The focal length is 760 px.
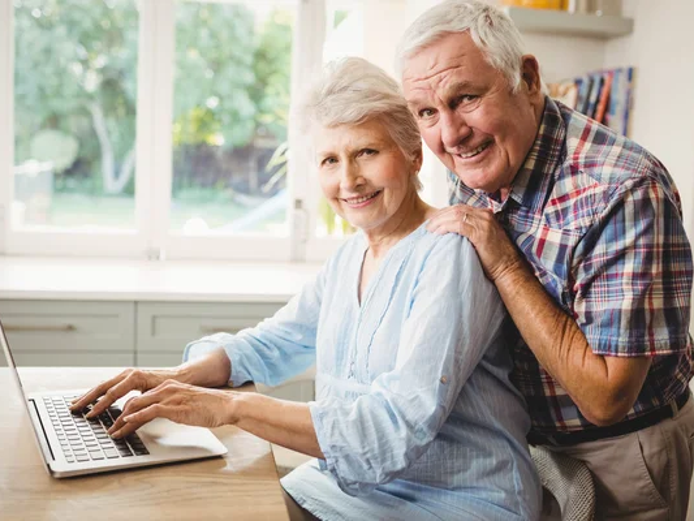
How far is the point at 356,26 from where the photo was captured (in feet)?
10.8

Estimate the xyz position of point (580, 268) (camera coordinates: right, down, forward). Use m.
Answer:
(0.39, 0.01, 1.28)

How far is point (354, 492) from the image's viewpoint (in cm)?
119

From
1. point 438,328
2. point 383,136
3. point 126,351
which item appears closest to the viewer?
point 438,328

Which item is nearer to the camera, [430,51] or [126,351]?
[430,51]

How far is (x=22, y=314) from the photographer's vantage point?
245 cm

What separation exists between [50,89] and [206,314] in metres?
1.28

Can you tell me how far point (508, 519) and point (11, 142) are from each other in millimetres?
2658

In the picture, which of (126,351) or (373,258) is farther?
(126,351)

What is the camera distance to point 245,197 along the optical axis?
337cm

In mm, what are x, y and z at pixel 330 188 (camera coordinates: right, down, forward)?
(-33, -141, 1473)

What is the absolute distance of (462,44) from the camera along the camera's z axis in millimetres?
1301

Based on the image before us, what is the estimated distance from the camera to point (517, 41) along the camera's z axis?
1.33 metres

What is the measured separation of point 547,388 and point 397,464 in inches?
15.0

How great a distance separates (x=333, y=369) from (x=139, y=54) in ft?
7.21

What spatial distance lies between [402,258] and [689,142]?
158 cm

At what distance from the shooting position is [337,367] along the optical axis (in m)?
1.43

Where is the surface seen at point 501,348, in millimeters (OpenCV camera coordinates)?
(276, 157, 1353)

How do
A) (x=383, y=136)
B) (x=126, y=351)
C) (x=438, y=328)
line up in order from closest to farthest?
(x=438, y=328), (x=383, y=136), (x=126, y=351)

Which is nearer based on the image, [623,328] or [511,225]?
[623,328]

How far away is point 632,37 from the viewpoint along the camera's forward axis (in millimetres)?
2809

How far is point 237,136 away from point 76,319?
119cm

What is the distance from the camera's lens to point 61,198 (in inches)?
126
